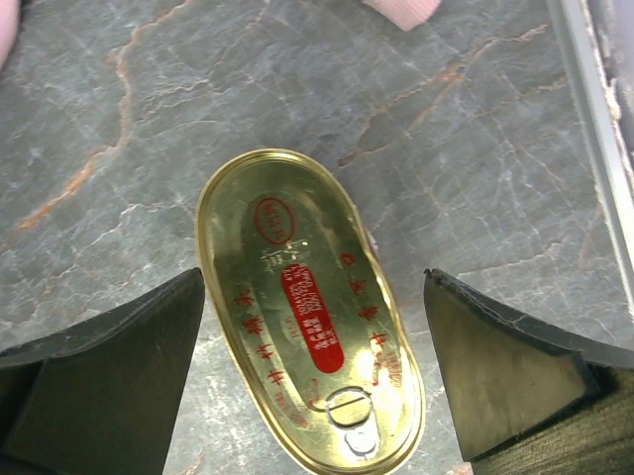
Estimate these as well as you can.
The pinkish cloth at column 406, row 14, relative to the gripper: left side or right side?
right
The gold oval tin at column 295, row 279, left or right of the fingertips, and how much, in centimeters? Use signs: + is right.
-0.7
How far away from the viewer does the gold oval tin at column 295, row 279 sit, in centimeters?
16.3
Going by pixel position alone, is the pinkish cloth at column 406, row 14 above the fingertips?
yes
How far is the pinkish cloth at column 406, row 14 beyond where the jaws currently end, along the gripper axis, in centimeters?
10.3
